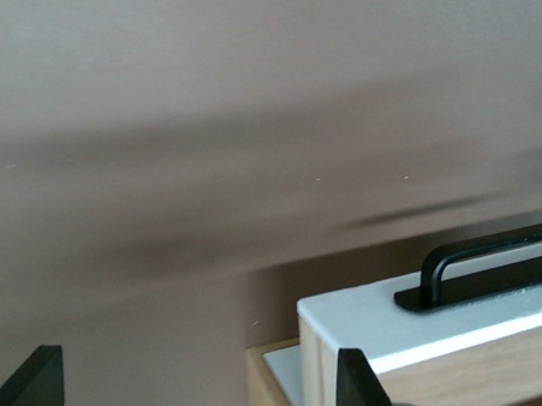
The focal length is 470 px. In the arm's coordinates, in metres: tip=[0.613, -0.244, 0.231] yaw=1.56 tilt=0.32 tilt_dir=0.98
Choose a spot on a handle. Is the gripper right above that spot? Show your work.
Handle: at (450, 254)
Spot straight below the gripper: (139, 185)
Offset right in the image ≈ 0.179 m
Offset up in the image ≈ -0.021 m
Image right, in the arm's axes = (cos(yaw), sin(yaw)) = (cos(1.56), sin(1.56)) = (0.011, 1.000)
Image up, in the arm's axes = (-sin(yaw), cos(yaw)) = (-1.000, 0.011)
Move = offset right × image right + offset up × image up = 0.179 × (0.011, 1.000) + (-0.021) × (-1.000, 0.011) = (0.023, 0.179) m
Target = tip + move = (0.613, -0.244) + (0.023, 0.179) = (0.636, -0.065) m
Length of the move = √(0.023² + 0.179²) = 0.180 m
Lined up (within 0.02 m)? 0.180 ≥ 0.02, so no
